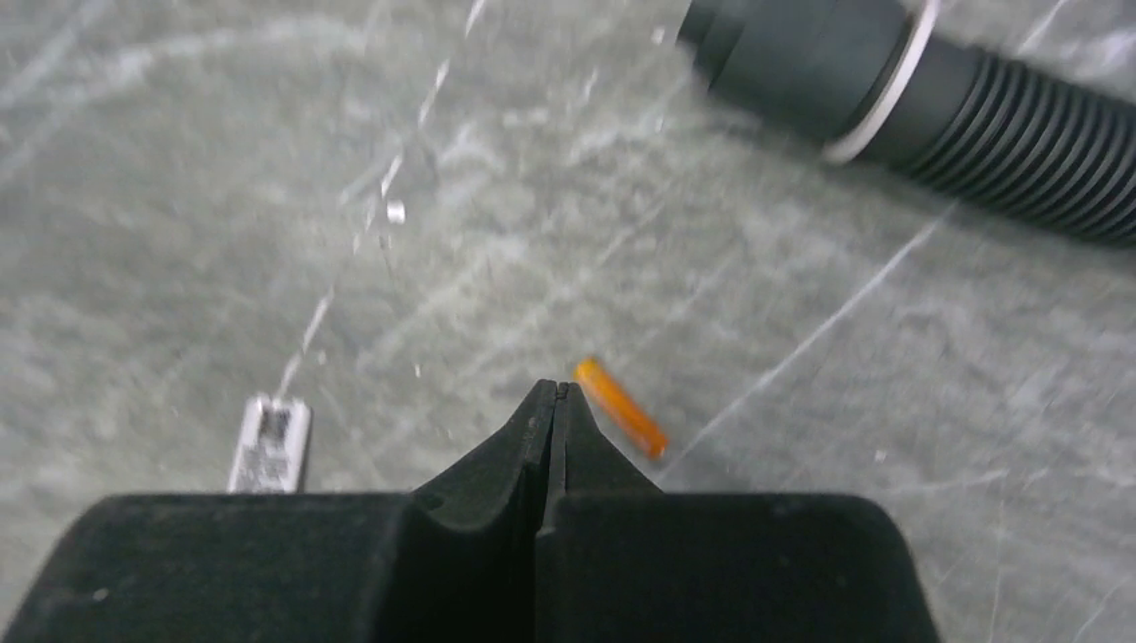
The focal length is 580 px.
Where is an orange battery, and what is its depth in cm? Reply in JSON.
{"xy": [598, 382], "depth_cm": 21.5}
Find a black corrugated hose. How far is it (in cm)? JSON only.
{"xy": [1012, 139], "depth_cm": 17.6}
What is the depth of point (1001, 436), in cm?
21.4
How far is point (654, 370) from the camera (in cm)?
21.6
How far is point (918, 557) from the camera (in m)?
0.211
